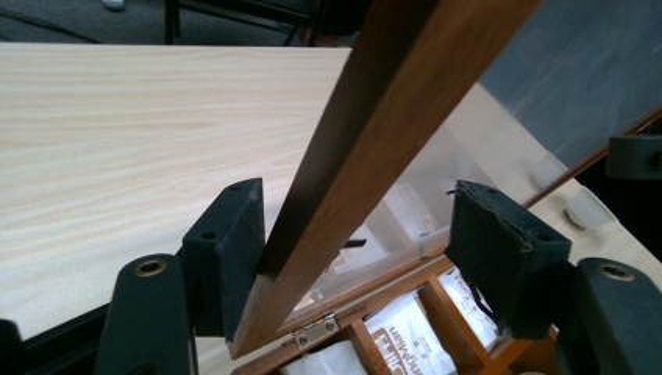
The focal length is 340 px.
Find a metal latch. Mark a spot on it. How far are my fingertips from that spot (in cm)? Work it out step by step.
Where the fingertips would meet: at (359, 210), depth ≈ 11.4 cm
Metal latch: at (320, 328), depth ≈ 17.4 cm
Forward = object depth − fingertip depth = 17.4 − 11.4 = 6.0 cm
Right of the fingertips ≈ -1.5 cm
Down from the fingertips ≈ 6.5 cm
Total distance = √(forward² + right² + down²) = √(6.0² + (-1.5)² + 6.5²) = 9.0 cm
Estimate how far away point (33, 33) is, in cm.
108.8
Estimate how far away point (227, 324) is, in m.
0.072
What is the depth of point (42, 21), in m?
1.125
